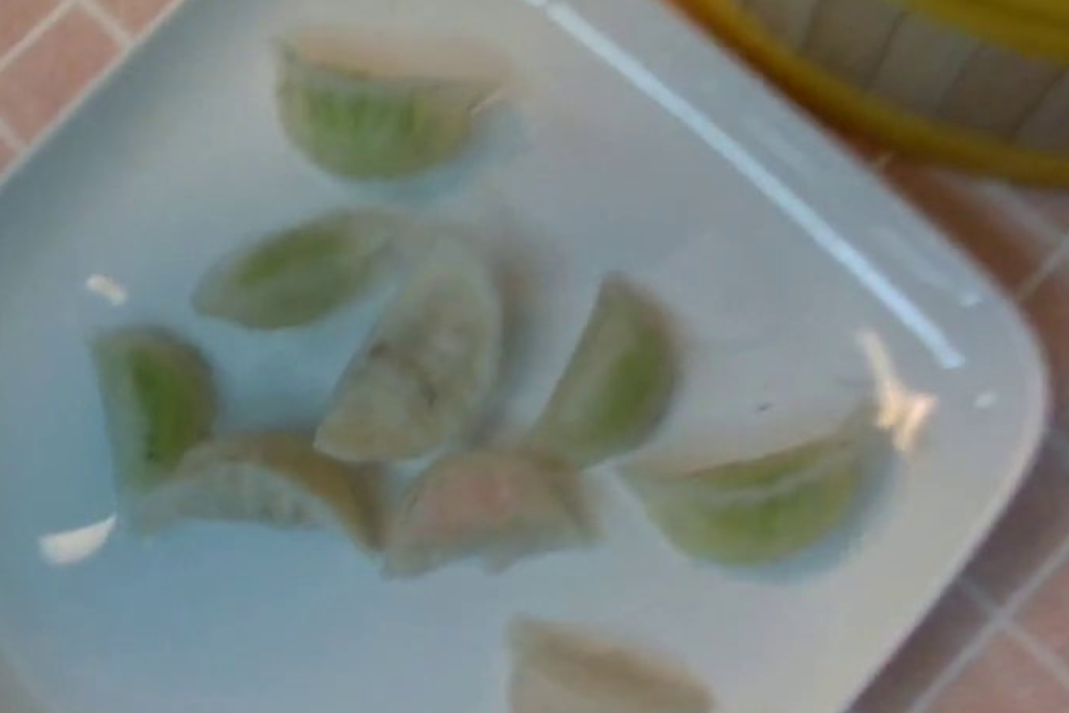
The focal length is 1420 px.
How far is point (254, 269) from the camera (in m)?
0.36
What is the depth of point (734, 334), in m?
0.34
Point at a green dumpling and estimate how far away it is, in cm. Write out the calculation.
Pixel: (153, 376)
Endpoints: (104, 417), (216, 396)
Apparent span = sqrt((216 - 104)^2 + (417 - 396)^2) = 114 px
Real span ≈ 2.8 cm
Distance from the camera = focal length * real span / apparent span = 1420 * 2.8 / 114 = 34.9 cm
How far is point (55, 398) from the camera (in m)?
0.37
